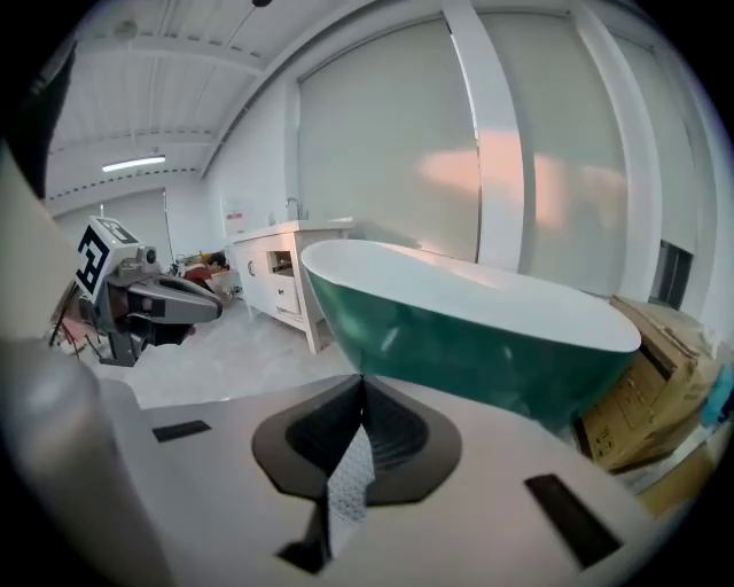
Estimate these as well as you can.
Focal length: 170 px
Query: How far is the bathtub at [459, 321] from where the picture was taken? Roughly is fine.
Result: 310 mm
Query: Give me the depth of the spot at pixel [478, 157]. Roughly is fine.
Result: 752 mm
